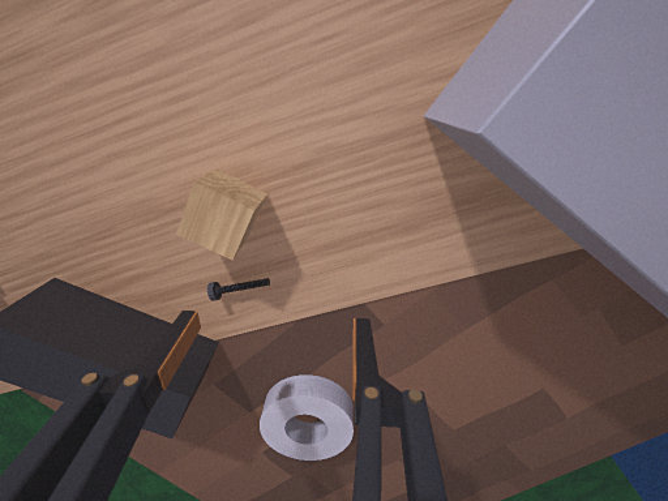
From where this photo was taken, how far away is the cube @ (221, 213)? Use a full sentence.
The depth at the cube @ (221, 213) is 16.9 centimeters.
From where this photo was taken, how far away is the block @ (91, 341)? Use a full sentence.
The depth at the block @ (91, 341) is 20.0 centimeters.
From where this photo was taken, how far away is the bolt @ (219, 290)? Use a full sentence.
The depth at the bolt @ (219, 290) is 21.5 centimeters.
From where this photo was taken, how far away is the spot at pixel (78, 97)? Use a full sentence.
The depth at the spot at pixel (78, 97) is 17.8 centimeters.
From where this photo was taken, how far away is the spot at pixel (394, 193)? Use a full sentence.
The depth at the spot at pixel (394, 193) is 19.3 centimeters.
